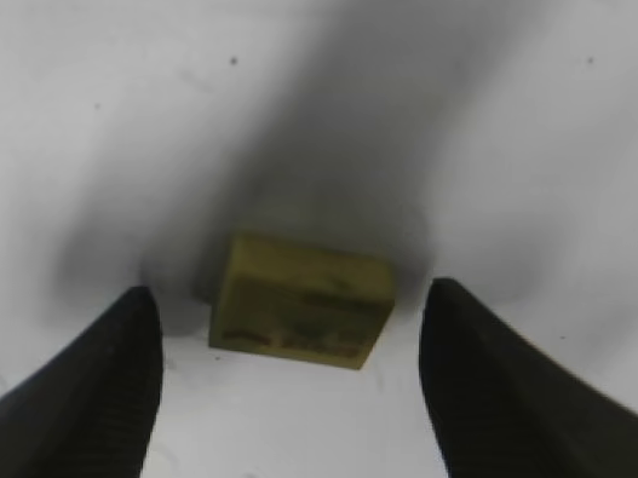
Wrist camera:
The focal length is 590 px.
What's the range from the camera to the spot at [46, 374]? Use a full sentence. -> The camera sees the spot at [46, 374] at a depth of 8.5 centimeters.
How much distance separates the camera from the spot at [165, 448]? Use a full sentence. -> The spot at [165, 448] lies at roughly 15.7 centimeters from the camera.
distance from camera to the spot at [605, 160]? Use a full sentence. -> From the lens, the spot at [605, 160] is about 11.5 centimeters away.
